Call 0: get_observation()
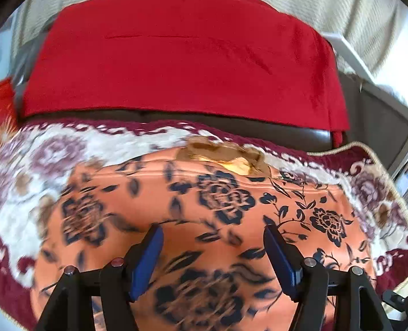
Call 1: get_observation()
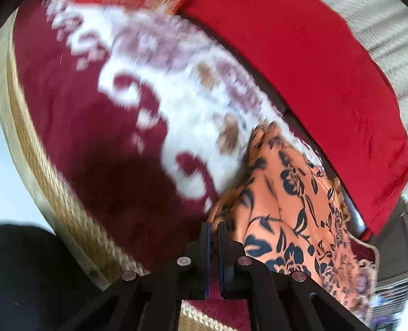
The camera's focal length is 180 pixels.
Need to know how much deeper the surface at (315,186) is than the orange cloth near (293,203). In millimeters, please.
Roughly 59 millimetres.
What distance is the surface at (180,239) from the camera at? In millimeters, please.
That's 123 millimetres.
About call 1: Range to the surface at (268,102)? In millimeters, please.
It's about 349 millimetres away.
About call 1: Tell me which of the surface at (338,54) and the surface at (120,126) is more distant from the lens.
That would be the surface at (338,54).
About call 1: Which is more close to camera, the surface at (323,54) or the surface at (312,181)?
The nearer one is the surface at (312,181).
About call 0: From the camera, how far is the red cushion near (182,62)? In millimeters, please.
It's roughly 378 millimetres from the lens.
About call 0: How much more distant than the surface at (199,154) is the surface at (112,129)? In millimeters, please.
Just about 91 millimetres.
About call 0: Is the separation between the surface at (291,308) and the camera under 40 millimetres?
no
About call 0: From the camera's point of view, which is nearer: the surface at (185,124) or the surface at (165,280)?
The surface at (165,280) is closer.
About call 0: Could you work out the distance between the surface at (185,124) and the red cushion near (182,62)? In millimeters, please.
About 168 millimetres.
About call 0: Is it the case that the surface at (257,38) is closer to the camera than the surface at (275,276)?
no
